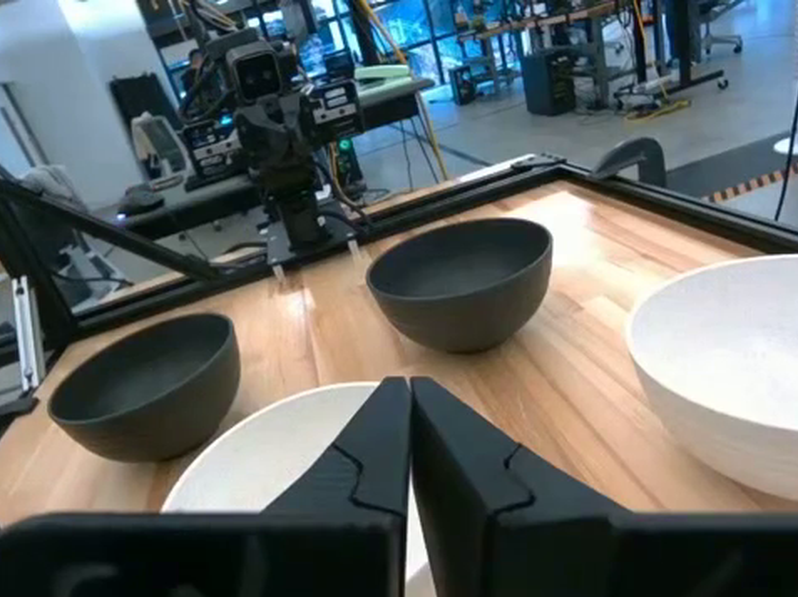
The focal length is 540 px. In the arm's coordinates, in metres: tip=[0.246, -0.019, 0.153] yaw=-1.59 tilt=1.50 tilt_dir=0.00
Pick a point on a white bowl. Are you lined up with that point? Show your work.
White bowl: at (765, 335)
Where the gripper would land if lowered vertically: below the picture
Offset right in the picture ~ 0.190 m
Offset up in the picture ~ 0.182 m
Picture right, in the arm's axes = (cos(yaw), sin(yaw)) = (cos(-1.59), sin(-1.59)) = (-0.019, -1.000)
Picture up, in the arm's axes = (-sin(yaw), cos(yaw)) = (1.000, -0.019)
Move = offset right * picture right + offset up * picture up = 0.190 * (-0.019, -1.000) + 0.182 * (1.000, -0.019) = (0.178, -0.193) m
Goal = tip + move = (0.246, -0.019) + (0.178, -0.193) = (0.424, -0.212) m
Distance to move = sqrt(0.178**2 + (-0.193)**2) = 0.263 m
Lined up (within 0.02 m)? 0.263 >= 0.02, so no
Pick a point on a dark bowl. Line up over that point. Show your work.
Dark bowl: at (494, 253)
Where the gripper would land if lowered vertically: below the picture
Offset right in the picture ~ 0.077 m
Offset up in the picture ~ 0.382 m
Picture right, in the arm's axes = (cos(yaw), sin(yaw)) = (cos(-1.59), sin(-1.59)) = (-0.019, -1.000)
Picture up, in the arm's axes = (-sin(yaw), cos(yaw)) = (1.000, -0.019)
Move = offset right * picture right + offset up * picture up = 0.077 * (-0.019, -1.000) + 0.382 * (1.000, -0.019) = (0.381, -0.084) m
Goal = tip + move = (0.246, -0.019) + (0.381, -0.084) = (0.627, -0.103) m
Distance to move = sqrt(0.381**2 + (-0.084)**2) = 0.390 m
Already lined up (within 0.02 m)? 0.390 >= 0.02, so no
